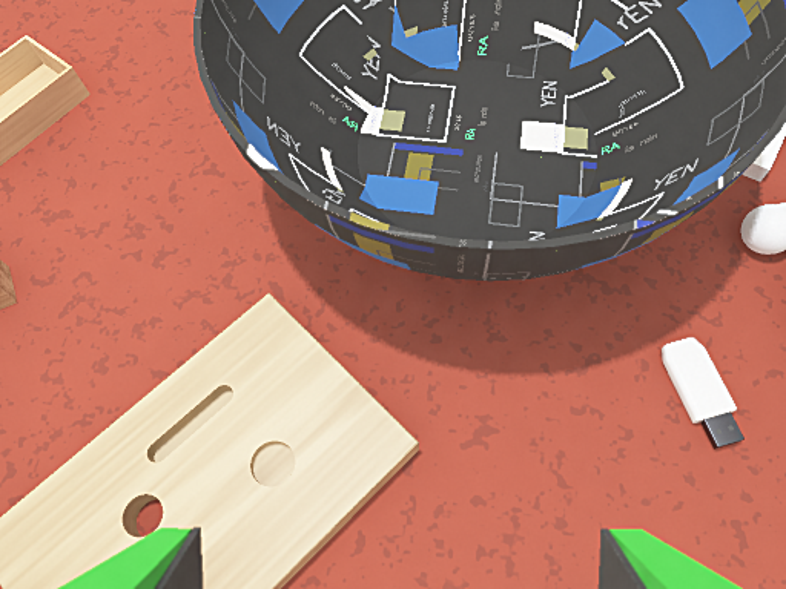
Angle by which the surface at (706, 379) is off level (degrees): 0
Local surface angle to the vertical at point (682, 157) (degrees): 34
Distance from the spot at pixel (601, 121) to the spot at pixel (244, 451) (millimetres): 241
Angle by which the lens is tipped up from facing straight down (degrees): 26
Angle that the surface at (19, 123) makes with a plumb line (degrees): 0
